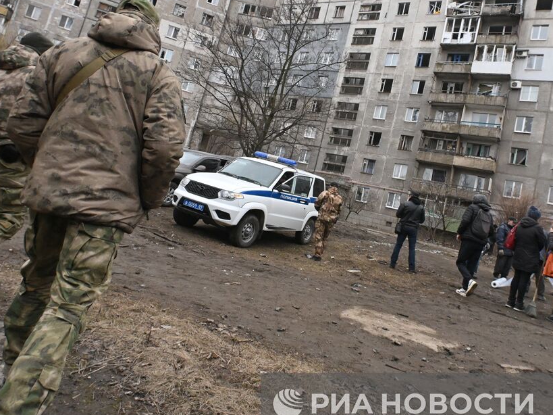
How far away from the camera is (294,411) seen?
105 inches

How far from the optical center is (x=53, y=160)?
195 centimetres

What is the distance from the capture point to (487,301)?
9016mm

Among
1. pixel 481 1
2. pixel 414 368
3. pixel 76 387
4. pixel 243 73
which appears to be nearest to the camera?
pixel 76 387

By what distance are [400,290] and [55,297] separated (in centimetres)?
745

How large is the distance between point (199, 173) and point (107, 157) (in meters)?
7.56

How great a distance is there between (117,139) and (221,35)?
19844mm

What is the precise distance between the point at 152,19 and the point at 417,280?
28.6 ft

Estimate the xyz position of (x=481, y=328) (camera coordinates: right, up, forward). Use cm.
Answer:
(300, -178, 629)

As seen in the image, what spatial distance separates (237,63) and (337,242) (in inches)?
418

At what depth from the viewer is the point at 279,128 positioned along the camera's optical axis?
21.2 meters

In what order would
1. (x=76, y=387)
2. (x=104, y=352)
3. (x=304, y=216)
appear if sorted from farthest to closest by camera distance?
(x=304, y=216) > (x=104, y=352) > (x=76, y=387)

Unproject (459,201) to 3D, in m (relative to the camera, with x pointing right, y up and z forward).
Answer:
(15.25, 0.48, 35.78)

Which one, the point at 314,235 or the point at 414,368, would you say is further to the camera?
the point at 314,235

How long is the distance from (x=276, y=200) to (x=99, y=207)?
7832 millimetres

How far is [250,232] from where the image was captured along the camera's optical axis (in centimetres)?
928

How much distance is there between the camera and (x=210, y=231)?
9.95m

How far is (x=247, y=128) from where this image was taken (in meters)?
20.7

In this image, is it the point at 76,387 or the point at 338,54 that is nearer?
the point at 76,387

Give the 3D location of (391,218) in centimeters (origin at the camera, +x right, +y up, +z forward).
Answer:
(1013, -99, 3774)

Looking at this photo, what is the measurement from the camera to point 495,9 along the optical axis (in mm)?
37960

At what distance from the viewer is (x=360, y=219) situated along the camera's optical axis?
38.2 meters

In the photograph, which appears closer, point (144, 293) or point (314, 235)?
point (144, 293)
